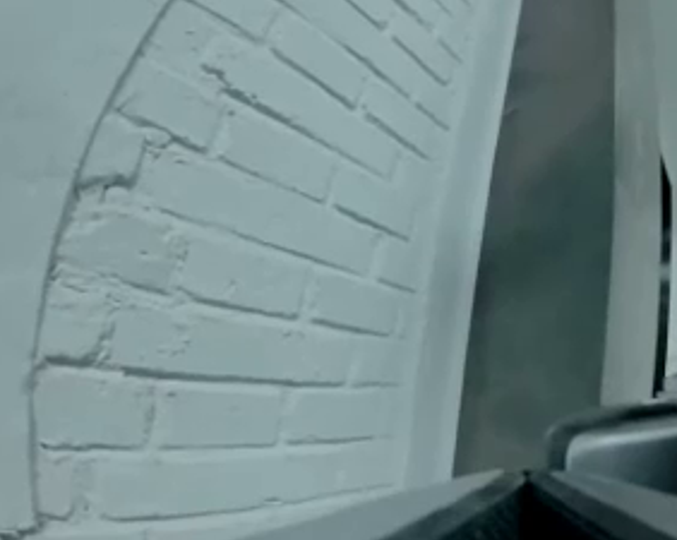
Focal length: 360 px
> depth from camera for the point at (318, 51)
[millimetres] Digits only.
395
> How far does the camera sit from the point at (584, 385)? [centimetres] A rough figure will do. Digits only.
33
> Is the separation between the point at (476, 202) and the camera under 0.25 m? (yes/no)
No.
